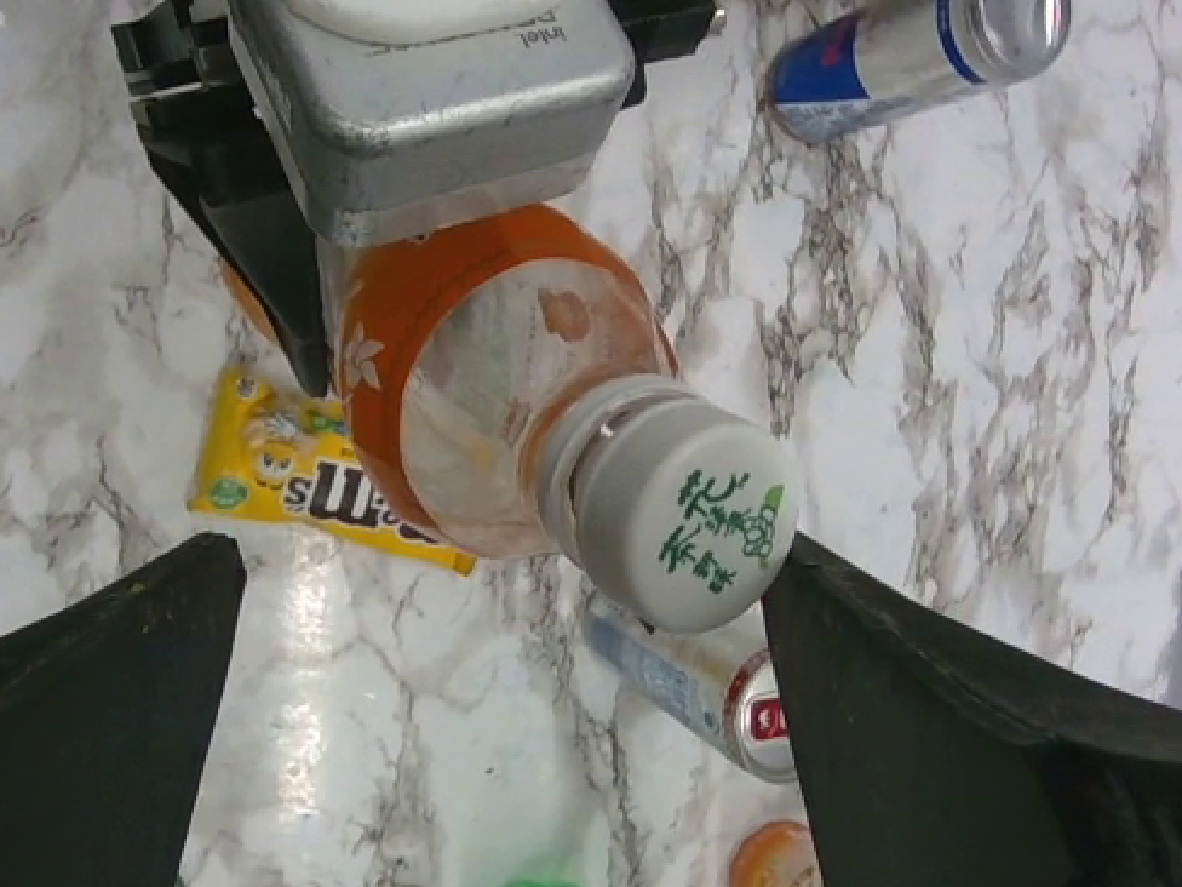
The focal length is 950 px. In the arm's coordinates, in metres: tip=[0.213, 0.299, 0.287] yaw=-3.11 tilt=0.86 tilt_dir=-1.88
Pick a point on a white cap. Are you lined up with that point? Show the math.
White cap: pixel (676, 524)
Going straight down, the gripper lands at: (472, 539)
Gap right in the picture ≈ 0.011 m
Gap up in the picture ≈ 0.009 m
Picture right, in the arm's axes = (cos(yaw), sin(yaw)) = (cos(-3.11), sin(-3.11)) = (-1.000, -0.032)
Picture up, in the arm's axes = (-sin(yaw), cos(yaw)) = (0.032, -1.000)
Move = gap right · picture right + gap up · picture up = 0.011 · (-1.000, -0.032) + 0.009 · (0.032, -1.000) = (-0.011, -0.009) m
Target = tip + move = (0.213, 0.299) + (-0.011, -0.009) = (0.202, 0.290) m
Distance to move = √((-0.011)² + (-0.009)²) = 0.014 m
Lined up (within 0.02 m)? 0.014 < 0.02, so yes
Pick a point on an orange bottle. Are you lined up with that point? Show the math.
Orange bottle: pixel (524, 422)
Going straight down, the gripper lands at: (472, 539)
Gap right in the picture ≈ 0.001 m
Gap up in the picture ≈ 0.020 m
Picture right, in the arm's axes = (cos(yaw), sin(yaw)) = (cos(-3.11), sin(-3.11)) = (-1.000, -0.032)
Picture up, in the arm's axes = (-sin(yaw), cos(yaw)) = (0.032, -1.000)
Move = gap right · picture right + gap up · picture up = 0.001 · (-1.000, -0.032) + 0.020 · (0.032, -1.000) = (0.000, -0.020) m
Target = tip + move = (0.213, 0.299) + (0.000, -0.020) = (0.213, 0.279) m
Distance to move = √(0.000² + (-0.020)²) = 0.02000 m
Lined up (within 0.02 m)? 0.02000 ≥ 0.02, so no
